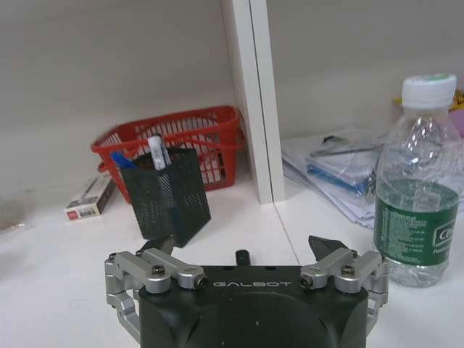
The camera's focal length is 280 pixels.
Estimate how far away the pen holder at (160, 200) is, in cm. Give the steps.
True size ≈ 9.5 cm
Edge pixels: (132, 207), (204, 191)
Size in pixels = √((204 − 132)² + (207 − 191)²) = 74 px
Distance = focal length × true size ÷ size in pixels = 280 × 9.5 ÷ 74 = 35.9 cm
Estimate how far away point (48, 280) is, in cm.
34.7
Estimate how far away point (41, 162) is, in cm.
62.3
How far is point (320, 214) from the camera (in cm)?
37.7
